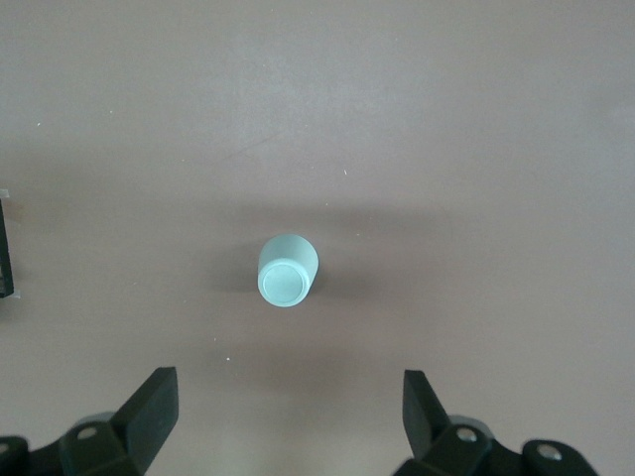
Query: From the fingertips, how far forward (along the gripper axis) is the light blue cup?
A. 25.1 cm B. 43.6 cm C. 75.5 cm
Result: A.
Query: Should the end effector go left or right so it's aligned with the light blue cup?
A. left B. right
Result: A.
